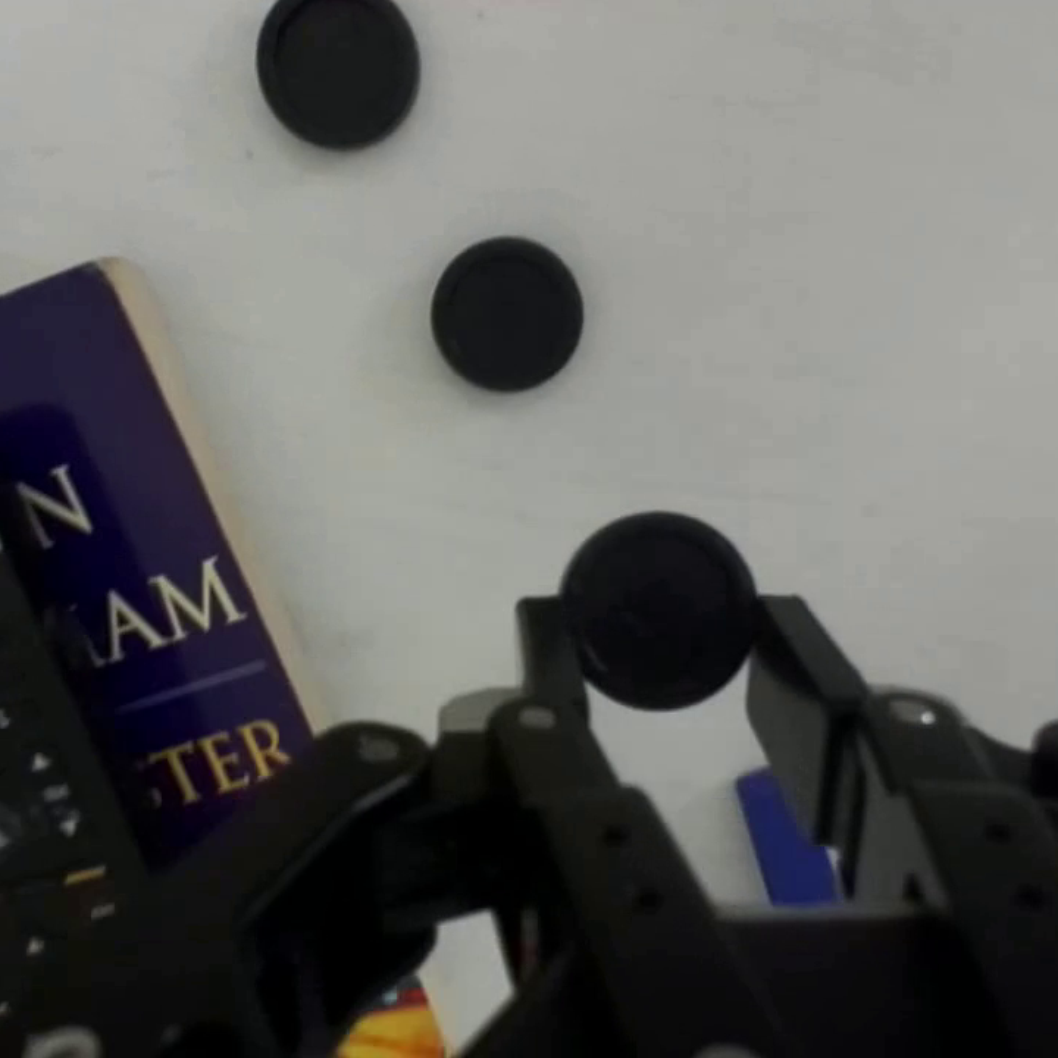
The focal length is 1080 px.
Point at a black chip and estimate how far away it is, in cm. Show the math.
Pixel: (340, 60)
Edge pixels: (259, 74), (418, 74)
Span in pixels = 418 - 259 = 159 px
Actual span: about 3.1 cm
Distance from the camera = focal length * actual span / span in pixels = 1080 * 3.1 / 159 = 21.1 cm
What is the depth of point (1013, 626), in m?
0.244
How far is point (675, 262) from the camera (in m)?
0.224
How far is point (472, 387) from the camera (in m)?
0.232
